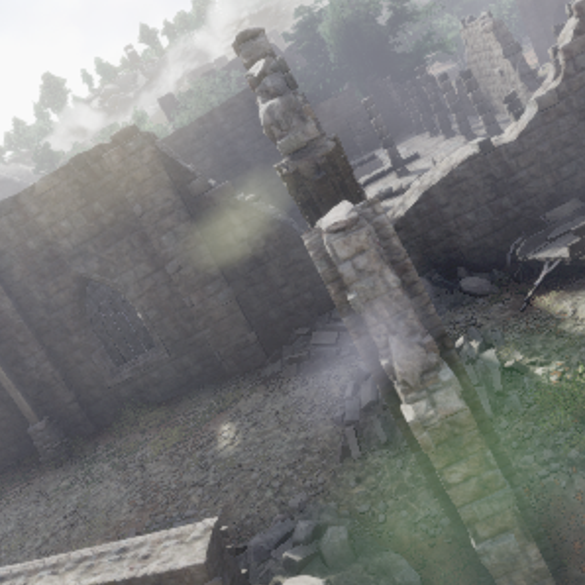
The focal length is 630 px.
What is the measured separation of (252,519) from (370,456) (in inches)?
96.6

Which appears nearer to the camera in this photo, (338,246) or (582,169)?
(338,246)

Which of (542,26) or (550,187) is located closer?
(550,187)

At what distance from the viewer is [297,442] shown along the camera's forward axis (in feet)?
43.0

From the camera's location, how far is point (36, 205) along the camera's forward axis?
16.9 meters

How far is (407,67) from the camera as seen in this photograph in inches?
1774

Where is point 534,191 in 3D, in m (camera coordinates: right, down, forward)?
(6.61, -2.77, 17.11)

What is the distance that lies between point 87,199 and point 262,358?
651cm

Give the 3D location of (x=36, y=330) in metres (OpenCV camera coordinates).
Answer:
(-7.33, 1.08, 17.97)

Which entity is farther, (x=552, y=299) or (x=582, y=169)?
(x=582, y=169)

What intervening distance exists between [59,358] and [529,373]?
12901 mm

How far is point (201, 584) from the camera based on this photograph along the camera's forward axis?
27.6 ft

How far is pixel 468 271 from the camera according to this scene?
16.9 meters

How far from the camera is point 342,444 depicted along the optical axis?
12.0 meters

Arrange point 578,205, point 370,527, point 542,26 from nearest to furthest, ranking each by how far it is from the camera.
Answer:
point 370,527
point 578,205
point 542,26

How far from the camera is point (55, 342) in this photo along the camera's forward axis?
713 inches

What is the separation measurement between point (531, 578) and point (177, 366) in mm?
12876

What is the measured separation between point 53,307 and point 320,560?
11.4 metres

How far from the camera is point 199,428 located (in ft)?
51.3

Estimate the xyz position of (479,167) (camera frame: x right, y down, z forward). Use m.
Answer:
(5.05, -3.37, 16.89)

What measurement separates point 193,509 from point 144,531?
39.6 inches

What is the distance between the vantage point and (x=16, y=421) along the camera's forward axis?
18.7m

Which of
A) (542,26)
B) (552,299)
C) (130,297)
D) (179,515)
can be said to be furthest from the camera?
(542,26)
